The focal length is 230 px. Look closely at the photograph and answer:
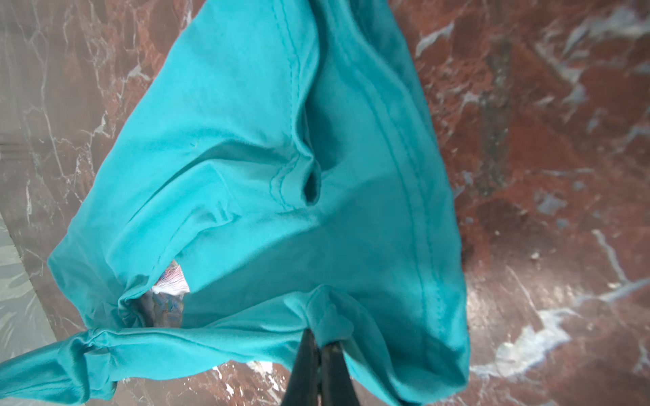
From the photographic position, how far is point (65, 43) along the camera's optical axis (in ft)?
0.72

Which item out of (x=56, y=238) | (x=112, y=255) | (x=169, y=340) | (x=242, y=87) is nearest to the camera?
(x=242, y=87)

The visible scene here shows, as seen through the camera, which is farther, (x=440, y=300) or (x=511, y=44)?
(x=440, y=300)

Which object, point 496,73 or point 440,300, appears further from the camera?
point 440,300

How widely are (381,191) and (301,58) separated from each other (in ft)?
0.23

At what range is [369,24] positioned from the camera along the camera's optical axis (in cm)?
9.6

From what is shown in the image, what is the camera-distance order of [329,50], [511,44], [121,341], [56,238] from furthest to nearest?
[56,238] → [121,341] → [329,50] → [511,44]

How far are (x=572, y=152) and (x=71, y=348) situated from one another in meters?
0.39

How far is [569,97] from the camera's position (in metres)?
0.08

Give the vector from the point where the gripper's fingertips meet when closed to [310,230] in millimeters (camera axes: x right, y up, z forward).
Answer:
(-4, 35, 40)

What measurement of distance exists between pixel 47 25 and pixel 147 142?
0.19 m

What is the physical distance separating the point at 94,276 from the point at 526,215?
44.0cm

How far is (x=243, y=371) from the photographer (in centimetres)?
19.9

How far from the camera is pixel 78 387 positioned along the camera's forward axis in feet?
0.74

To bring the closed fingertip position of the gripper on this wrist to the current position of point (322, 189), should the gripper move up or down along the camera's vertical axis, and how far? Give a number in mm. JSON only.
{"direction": "up", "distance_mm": 57}

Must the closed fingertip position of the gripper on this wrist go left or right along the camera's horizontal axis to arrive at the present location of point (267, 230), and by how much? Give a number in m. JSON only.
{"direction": "left", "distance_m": 0.031}

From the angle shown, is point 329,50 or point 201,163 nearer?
point 329,50

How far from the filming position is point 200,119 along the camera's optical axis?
0.15m

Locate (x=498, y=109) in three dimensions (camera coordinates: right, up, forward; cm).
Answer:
(6.8, 3.3, 8.6)

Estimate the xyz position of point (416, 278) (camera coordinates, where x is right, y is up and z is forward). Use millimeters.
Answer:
(48, -34, 110)

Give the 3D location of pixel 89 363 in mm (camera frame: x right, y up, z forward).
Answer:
(-232, -152, 230)

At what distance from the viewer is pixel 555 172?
0.272ft

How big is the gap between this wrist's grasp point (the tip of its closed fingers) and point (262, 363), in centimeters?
12.3

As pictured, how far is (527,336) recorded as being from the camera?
0.10m

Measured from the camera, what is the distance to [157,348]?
8.27 inches

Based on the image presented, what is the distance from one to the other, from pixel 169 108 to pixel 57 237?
38.1 cm

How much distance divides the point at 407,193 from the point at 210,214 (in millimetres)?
133
